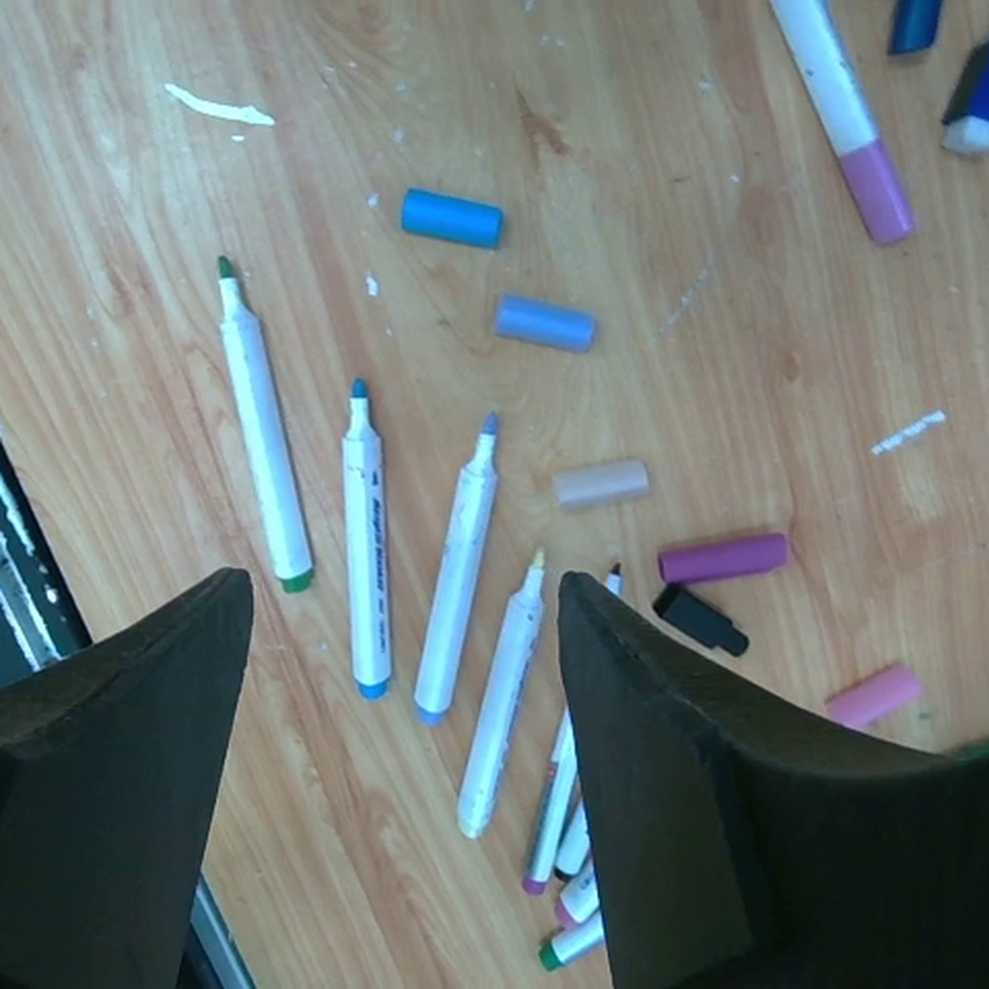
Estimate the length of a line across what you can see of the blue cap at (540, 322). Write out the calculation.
Real span ≈ 3.1 cm
Edge pixels: (498, 314), (595, 334)
Span in pixels = sqrt((595 - 498)^2 + (334 - 314)^2) = 99 px
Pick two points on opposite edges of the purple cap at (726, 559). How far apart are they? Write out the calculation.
Real span ≈ 4.3 cm
Edge pixels: (661, 570), (787, 549)
Span in pixels = sqrt((787 - 661)^2 + (570 - 549)^2) = 128 px
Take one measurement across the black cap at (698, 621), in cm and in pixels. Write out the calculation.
Real span ≈ 3.6 cm
Edge pixels: (659, 594), (744, 652)
Span in pixels = sqrt((744 - 659)^2 + (652 - 594)^2) = 103 px
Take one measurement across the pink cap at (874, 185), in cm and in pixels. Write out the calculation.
Real span ≈ 3.0 cm
Edge pixels: (859, 149), (897, 240)
Span in pixels = sqrt((897 - 859)^2 + (240 - 149)^2) = 99 px
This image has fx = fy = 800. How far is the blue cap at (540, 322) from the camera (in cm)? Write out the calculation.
Distance from the camera = focal length * real span / span in pixels = 800 * 3.1 / 99 = 25.1 cm
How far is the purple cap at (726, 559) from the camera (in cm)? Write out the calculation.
Distance from the camera = focal length * real span / span in pixels = 800 * 4.3 / 128 = 26.9 cm
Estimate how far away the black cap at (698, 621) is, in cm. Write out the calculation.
Distance from the camera = focal length * real span / span in pixels = 800 * 3.6 / 103 = 28.0 cm
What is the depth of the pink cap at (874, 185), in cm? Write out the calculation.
Distance from the camera = focal length * real span / span in pixels = 800 * 3.0 / 99 = 24.2 cm
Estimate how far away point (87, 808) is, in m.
0.081
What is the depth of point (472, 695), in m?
0.292
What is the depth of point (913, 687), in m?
0.281
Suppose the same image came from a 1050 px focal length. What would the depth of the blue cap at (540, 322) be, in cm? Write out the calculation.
Distance from the camera = focal length * real span / span in pixels = 1050 * 3.1 / 99 = 32.9 cm
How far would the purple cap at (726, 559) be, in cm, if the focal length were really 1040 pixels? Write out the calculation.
Distance from the camera = focal length * real span / span in pixels = 1040 * 4.3 / 128 = 34.9 cm
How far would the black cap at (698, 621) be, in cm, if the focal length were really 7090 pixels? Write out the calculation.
Distance from the camera = focal length * real span / span in pixels = 7090 * 3.6 / 103 = 247.8 cm
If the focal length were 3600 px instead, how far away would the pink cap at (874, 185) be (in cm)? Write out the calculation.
Distance from the camera = focal length * real span / span in pixels = 3600 * 3.0 / 99 = 109.1 cm
